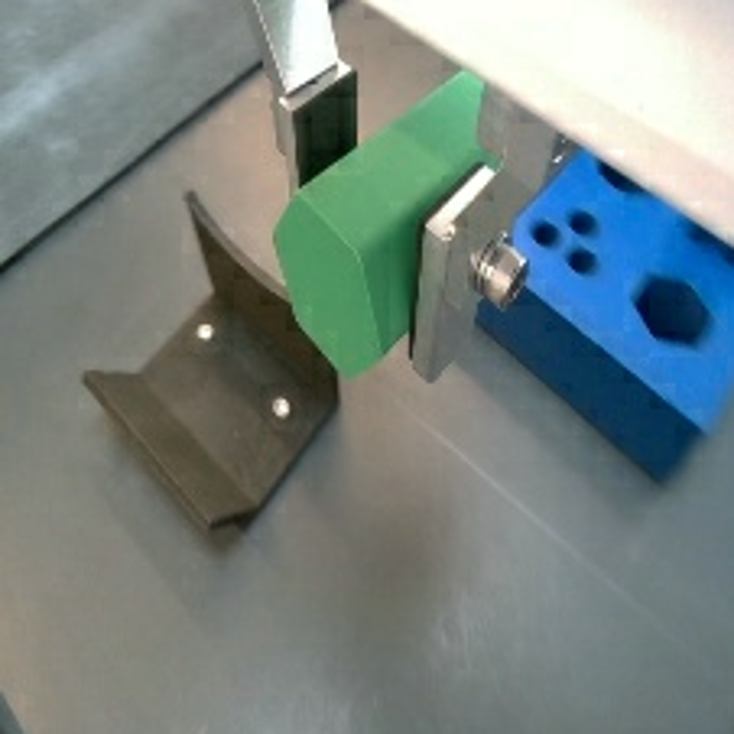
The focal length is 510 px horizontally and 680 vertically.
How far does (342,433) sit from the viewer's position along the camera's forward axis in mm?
326

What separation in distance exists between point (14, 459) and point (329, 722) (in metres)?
0.241

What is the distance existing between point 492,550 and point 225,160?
13.23 inches

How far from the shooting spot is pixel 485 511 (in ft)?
0.984

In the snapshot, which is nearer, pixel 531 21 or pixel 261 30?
pixel 531 21

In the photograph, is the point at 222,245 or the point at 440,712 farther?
the point at 222,245

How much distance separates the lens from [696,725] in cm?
24.8

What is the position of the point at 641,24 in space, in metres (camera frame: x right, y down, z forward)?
(0.032, -0.030, 0.060)

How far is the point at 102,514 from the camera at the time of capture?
0.997ft

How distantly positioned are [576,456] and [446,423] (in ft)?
0.264

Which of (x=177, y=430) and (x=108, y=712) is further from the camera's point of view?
(x=177, y=430)

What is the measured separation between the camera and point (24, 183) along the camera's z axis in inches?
15.81

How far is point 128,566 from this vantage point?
0.289m

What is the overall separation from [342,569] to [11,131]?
0.372 m

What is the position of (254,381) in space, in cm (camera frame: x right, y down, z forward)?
(-7.5, 0.7, 33.7)

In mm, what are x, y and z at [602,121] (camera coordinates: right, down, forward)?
(30, -24, 66)

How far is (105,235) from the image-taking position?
41.4cm

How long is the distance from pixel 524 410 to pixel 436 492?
0.241 feet

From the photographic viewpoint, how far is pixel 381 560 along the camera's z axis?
0.288 metres

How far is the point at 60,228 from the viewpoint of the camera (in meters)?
0.419

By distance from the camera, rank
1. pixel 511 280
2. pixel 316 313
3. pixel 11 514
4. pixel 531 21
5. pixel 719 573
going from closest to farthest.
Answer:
pixel 531 21, pixel 511 280, pixel 316 313, pixel 719 573, pixel 11 514

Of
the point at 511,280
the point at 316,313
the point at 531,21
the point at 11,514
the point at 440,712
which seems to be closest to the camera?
the point at 531,21

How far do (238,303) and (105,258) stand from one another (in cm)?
13.7
